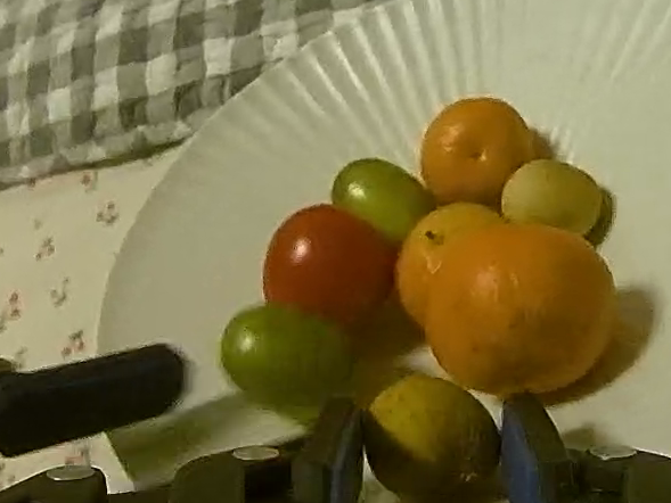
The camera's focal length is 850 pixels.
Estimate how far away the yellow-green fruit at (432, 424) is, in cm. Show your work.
Physical span ≈ 2.0 cm
Edge pixels: (432, 377), (432, 500)
Span in the image = 500 − 377 = 123 px
Depth = focal length × physical span / span in the image = 850 × 2.0 / 123 = 13.8 cm
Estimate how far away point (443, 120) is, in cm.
25.3
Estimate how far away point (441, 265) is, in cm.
19.5
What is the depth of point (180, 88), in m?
0.353
